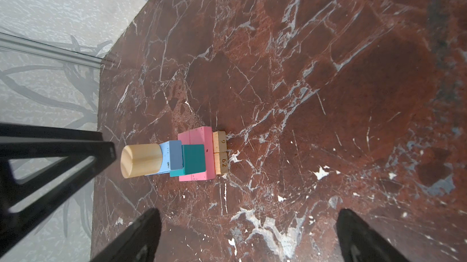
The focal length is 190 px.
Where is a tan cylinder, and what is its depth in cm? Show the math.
Location: (142, 156)
Opposite edges: (139, 144), (143, 174)
Apparent span = sqrt((143 - 139)^2 + (174 - 144)^2) = 30 px
Real span: about 2.8 cm
Depth = focal length * real span / apparent span = 190 * 2.8 / 30 = 17.7 cm
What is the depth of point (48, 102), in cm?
61.7
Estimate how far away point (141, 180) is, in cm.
39.6
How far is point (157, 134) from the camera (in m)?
0.37
